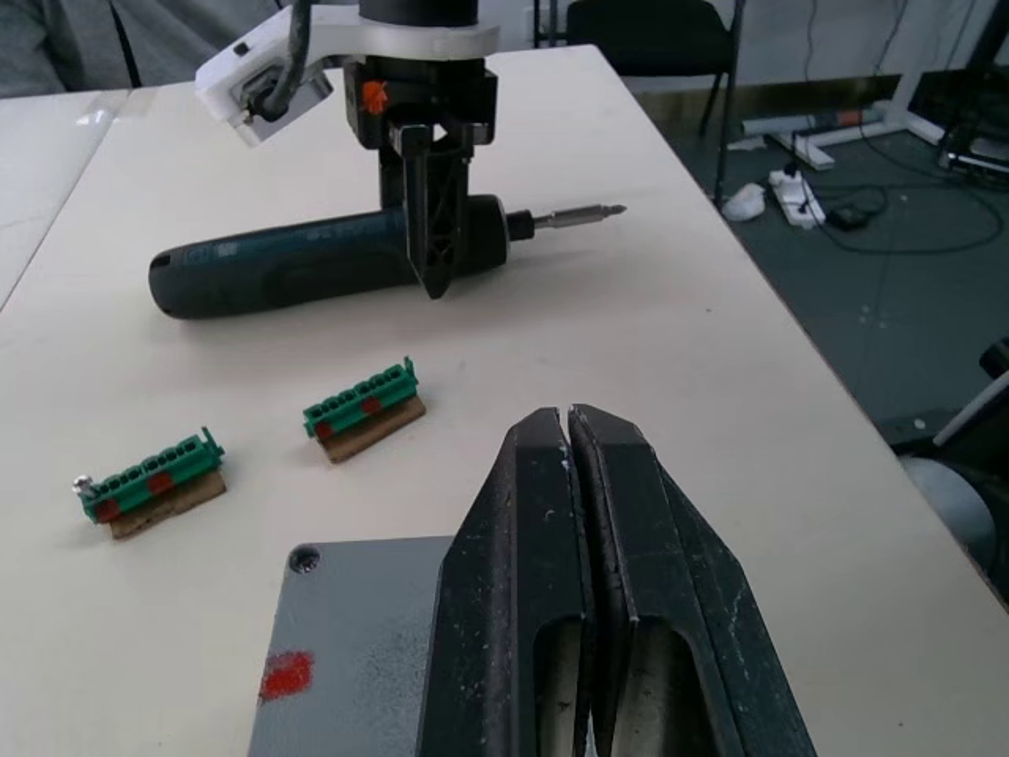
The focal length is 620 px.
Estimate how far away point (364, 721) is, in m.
0.125
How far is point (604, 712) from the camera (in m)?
0.063
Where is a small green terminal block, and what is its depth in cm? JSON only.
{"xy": [390, 387], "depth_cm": 24.2}
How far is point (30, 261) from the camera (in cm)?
34.6
